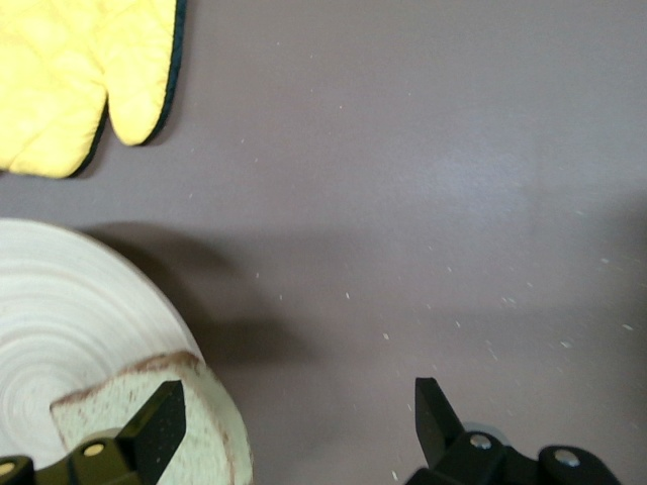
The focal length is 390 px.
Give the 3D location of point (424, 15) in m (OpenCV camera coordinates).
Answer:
(0.075, -0.174, 0.296)

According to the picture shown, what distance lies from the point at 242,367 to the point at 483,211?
23.1cm

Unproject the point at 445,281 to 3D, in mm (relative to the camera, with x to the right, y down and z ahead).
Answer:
(94, 29, 308)

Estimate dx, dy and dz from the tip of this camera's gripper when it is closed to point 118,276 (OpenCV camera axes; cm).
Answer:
(-12.0, -3.9, 8.2)

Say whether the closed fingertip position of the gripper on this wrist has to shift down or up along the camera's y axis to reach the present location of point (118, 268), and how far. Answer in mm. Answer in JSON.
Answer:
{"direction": "up", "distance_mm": 45}

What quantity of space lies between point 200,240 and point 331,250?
107mm

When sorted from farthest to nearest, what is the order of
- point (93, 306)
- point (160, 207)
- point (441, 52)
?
point (160, 207) > point (441, 52) > point (93, 306)

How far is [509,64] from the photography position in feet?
0.963

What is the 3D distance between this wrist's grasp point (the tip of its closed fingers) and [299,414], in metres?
0.180

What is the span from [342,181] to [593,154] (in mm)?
191

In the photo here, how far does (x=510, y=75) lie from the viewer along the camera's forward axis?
0.294 m

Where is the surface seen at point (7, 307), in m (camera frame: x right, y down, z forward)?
(-0.229, 0.046, 0.279)

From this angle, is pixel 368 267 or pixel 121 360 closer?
pixel 121 360

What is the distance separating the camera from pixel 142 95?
0.300m

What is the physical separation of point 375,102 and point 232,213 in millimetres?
143

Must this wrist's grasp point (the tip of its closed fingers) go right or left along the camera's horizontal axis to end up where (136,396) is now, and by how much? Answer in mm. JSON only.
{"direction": "left", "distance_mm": 91}

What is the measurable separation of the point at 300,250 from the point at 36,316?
19.7 centimetres

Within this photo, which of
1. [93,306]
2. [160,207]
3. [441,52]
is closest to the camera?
[93,306]

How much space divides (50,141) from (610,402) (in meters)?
0.486

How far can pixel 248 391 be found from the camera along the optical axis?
12.82 inches

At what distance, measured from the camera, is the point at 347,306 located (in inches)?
12.39

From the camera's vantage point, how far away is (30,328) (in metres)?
0.284

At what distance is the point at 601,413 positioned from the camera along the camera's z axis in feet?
1.001

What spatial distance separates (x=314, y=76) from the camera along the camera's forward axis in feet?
1.000

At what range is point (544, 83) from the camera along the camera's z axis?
29.3 cm

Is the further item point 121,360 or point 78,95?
point 78,95

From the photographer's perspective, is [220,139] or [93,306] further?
[220,139]
